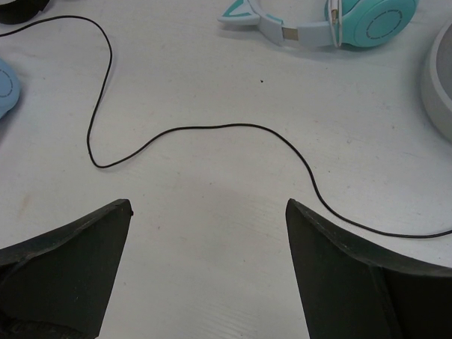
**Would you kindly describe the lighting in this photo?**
The lighting is soft and rather dim, without any harsh shadows.

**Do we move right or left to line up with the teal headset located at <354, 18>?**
From the hand's current position, the teal headset located at <354, 18> is to the right.

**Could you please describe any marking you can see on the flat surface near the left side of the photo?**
There is a faint yellowish-brown smudge on the pale surface near the left side.

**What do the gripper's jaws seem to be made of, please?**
They seem to be made of dark plastic.

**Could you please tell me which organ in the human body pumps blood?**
The heart

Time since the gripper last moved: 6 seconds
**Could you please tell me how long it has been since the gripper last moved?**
It has been 6 seconds since the gripper last moved.

